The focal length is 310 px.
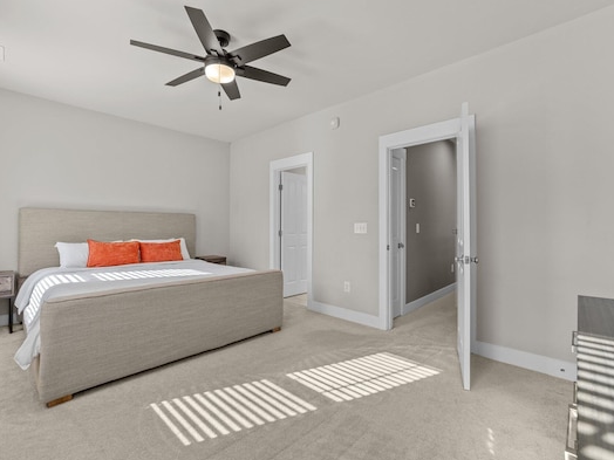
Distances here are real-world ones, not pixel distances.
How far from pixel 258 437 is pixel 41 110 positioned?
437 centimetres

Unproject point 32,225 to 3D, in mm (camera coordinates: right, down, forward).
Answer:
(-3217, -55, 3497)

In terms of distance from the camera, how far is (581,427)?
586 millimetres

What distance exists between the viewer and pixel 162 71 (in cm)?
302

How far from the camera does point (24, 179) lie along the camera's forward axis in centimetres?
352

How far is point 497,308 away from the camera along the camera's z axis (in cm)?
278

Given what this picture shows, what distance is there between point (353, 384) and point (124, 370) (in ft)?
5.45

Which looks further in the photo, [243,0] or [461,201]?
[461,201]

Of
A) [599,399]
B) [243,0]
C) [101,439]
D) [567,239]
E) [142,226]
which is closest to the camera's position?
[599,399]

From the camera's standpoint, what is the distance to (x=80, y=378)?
2.00m

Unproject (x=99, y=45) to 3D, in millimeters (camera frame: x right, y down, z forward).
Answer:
(-1761, -1563, 2553)

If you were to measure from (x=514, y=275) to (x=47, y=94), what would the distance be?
5.22 m

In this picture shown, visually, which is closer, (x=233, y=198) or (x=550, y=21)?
(x=550, y=21)

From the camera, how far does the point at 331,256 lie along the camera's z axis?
4054 millimetres

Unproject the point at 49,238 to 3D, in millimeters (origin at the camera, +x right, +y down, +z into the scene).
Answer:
(-3093, 98, 3600)

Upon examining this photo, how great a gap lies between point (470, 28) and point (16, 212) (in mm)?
4951

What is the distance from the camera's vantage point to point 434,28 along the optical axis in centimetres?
246

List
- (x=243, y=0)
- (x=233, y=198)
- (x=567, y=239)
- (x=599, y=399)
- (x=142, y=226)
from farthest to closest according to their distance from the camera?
(x=233, y=198) → (x=142, y=226) → (x=567, y=239) → (x=243, y=0) → (x=599, y=399)

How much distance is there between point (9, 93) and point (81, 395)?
356 cm

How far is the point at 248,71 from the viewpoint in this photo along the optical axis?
8.14ft

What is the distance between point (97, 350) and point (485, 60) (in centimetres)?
386

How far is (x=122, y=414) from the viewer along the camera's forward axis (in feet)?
6.02

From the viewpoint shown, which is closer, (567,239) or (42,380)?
(42,380)
